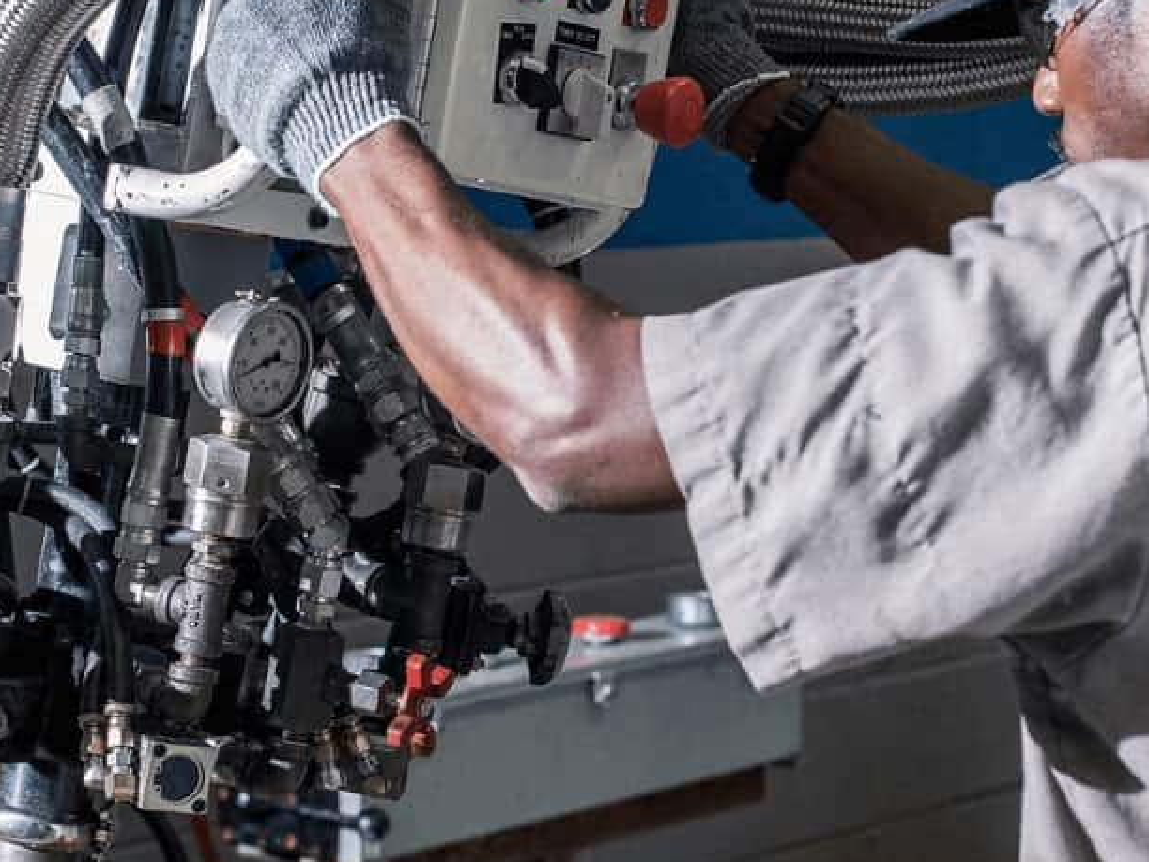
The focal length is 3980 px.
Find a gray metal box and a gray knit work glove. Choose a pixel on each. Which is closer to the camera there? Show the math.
Gray metal box: pixel (592, 733), depth ≈ 345.0 cm
Gray knit work glove: pixel (320, 46), depth ≈ 209.2 cm
Depths: 209.2 < 345.0
Closer: gray knit work glove
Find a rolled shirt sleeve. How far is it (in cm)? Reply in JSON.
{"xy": [915, 446], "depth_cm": 191.8}
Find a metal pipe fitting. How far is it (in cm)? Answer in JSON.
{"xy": [147, 502], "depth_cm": 220.5}
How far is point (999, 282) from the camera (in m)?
1.929
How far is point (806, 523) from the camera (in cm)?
194.2
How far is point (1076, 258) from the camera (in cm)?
192.8
